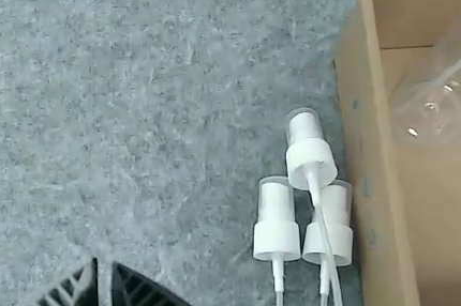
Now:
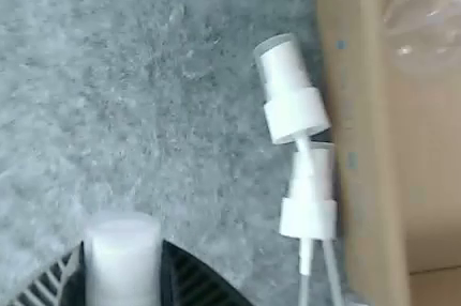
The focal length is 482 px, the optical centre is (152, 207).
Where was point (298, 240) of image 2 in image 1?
[318, 270]
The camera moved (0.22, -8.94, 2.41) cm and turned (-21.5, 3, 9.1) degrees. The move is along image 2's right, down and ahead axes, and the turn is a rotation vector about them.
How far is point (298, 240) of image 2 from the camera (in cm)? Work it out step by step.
Match in image 1: (318, 270)
Lens distortion: small
Corrected for the turn = (318, 270) rotated by (21.5, -3, -9.1) degrees = (288, 62)
Parallax in y = 62 - 240 = -178 px
Pixels from centre = 62 - 207 = -145 px
Depth = (focal length * move down - pixels from centre * move ahead) / parallax = (482 * (-8.94) - (-145) * 2.41) / (-178) = (-4309.08 - (-349.45)) / (-178) = -3959.63 / (-178) = 22.2 cm
